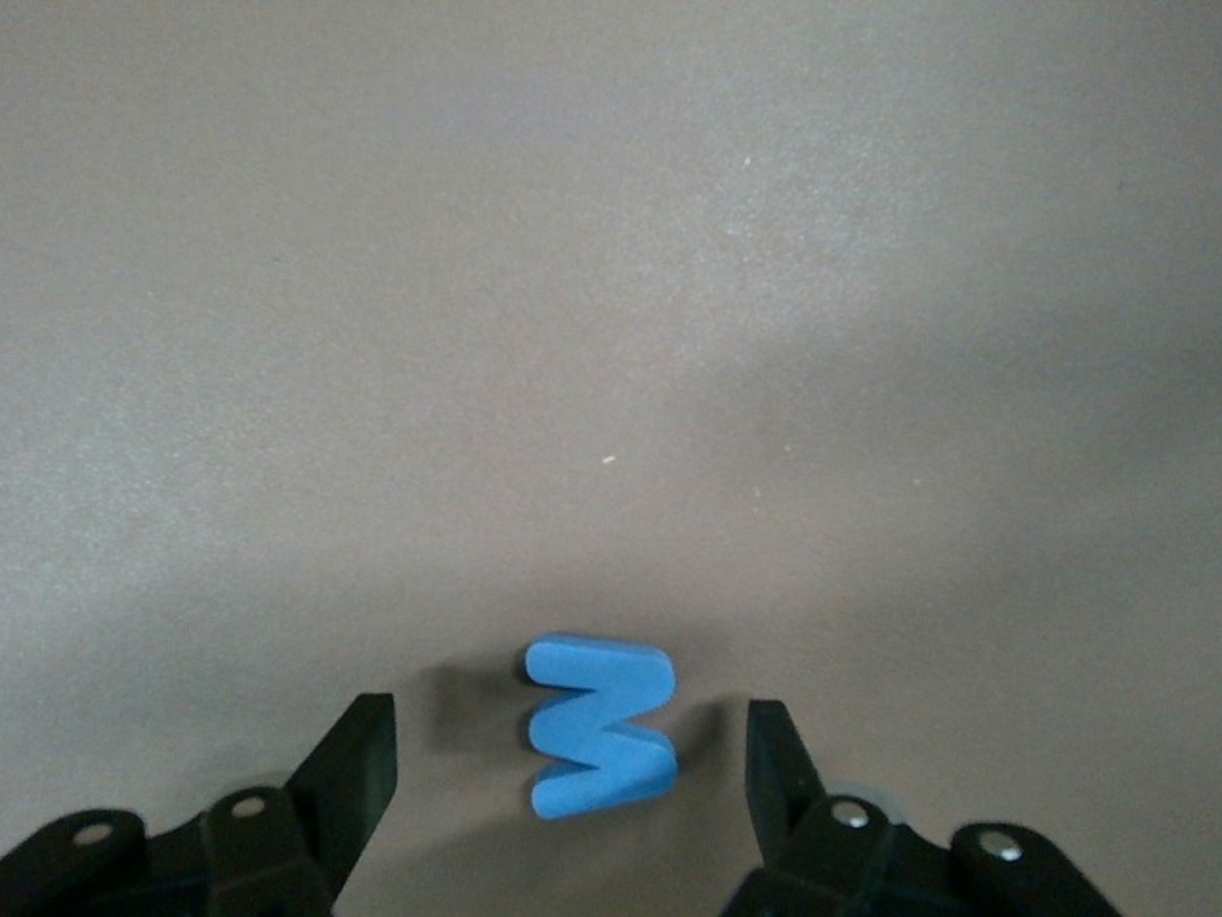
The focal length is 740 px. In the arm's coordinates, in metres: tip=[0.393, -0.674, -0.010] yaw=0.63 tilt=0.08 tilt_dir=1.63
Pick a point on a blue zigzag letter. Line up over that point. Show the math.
Blue zigzag letter: at (617, 763)
Going straight down, the gripper lands at: (570, 746)
Offset right in the image ≈ 0.010 m
Offset up in the image ≈ -0.001 m
Image right, in the arm's axes = (cos(yaw), sin(yaw)) = (cos(0.63), sin(0.63)) = (0.808, 0.589)
Image up, in the arm's axes = (-sin(yaw), cos(yaw)) = (-0.589, 0.808)
Move = offset right × image right + offset up × image up = 0.010 × (0.808, 0.589) + (-0.001) × (-0.589, 0.808) = (0.009, 0.005) m
Target = tip + move = (0.393, -0.674) + (0.009, 0.005) = (0.402, -0.669) m
Distance to move = √(0.009² + 0.005²) = 0.010 m
Already lined up (within 0.02 m)? 0.010 < 0.02, so yes
